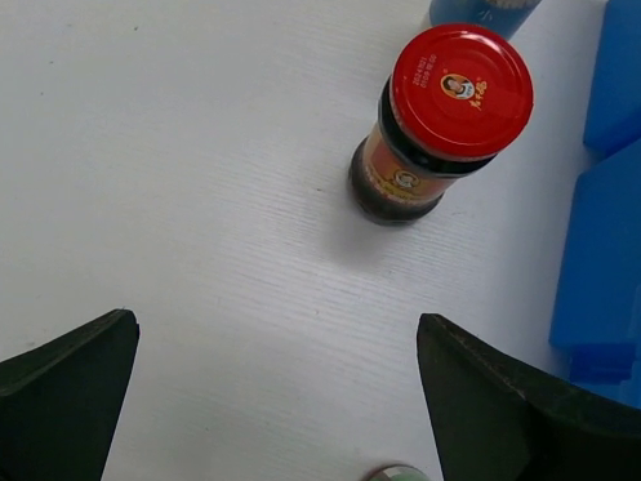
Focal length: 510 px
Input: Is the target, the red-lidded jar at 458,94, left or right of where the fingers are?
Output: Right.
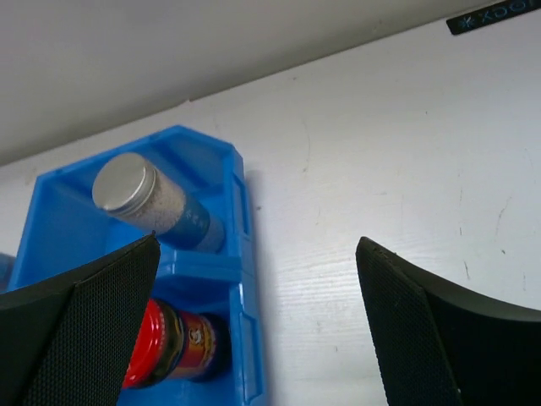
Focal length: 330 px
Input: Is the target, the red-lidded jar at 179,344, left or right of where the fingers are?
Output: Left.
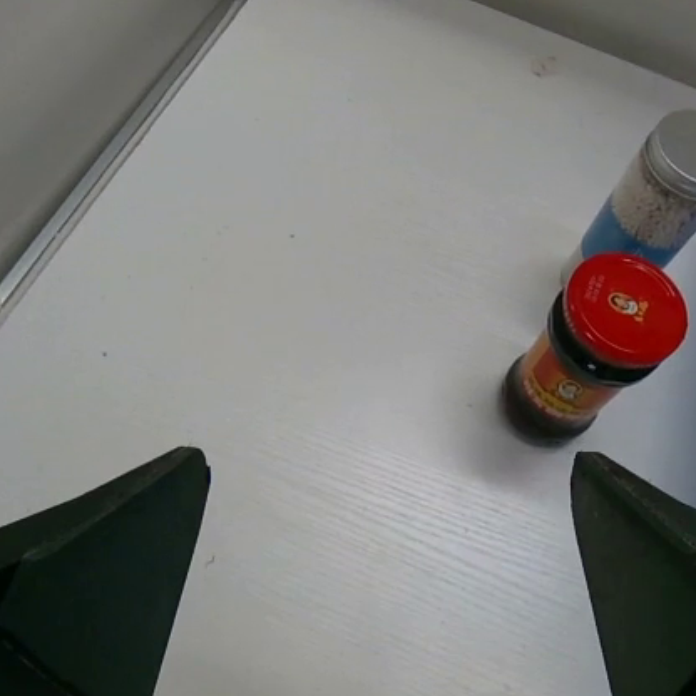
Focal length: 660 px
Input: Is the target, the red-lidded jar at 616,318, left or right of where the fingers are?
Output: Right.
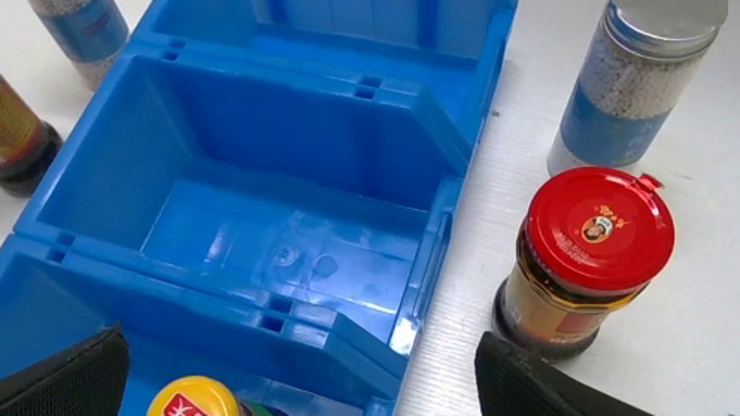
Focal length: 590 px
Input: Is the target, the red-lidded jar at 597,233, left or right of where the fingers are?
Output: Right.
